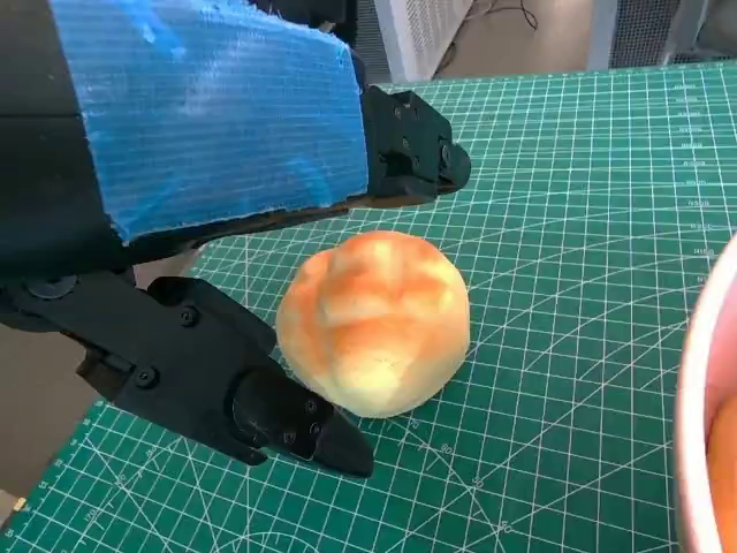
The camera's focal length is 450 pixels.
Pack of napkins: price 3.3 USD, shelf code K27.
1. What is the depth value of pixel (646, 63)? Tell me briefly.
It's 114.8 centimetres away.
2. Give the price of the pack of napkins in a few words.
3.3 USD
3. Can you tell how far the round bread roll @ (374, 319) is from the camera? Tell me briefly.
Estimated at 15.6 centimetres.
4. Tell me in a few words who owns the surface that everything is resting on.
Can't tell from the photo.
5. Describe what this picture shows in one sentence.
A black gripper with blue covering on it is next to a round bread roll on a green gridded mat, with part of a pink container at the right edge.
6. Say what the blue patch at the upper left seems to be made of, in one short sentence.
It seems to be made of adhesive tape.
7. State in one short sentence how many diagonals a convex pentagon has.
A convex pentagon has five diagonals.
